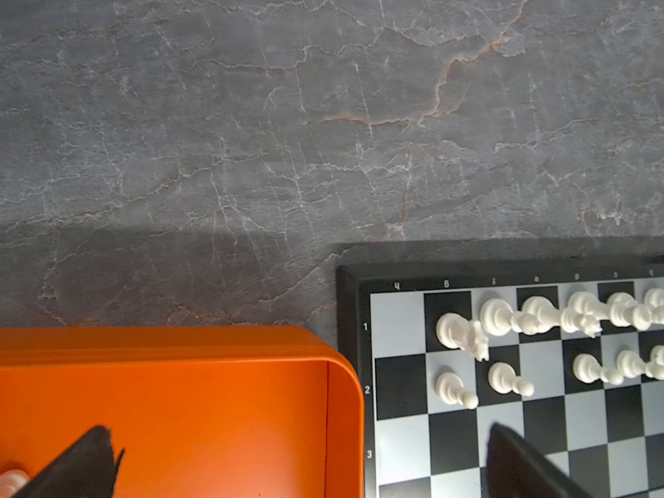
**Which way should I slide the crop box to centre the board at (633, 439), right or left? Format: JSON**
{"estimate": "right"}

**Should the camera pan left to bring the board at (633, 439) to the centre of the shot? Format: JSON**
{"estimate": "no"}

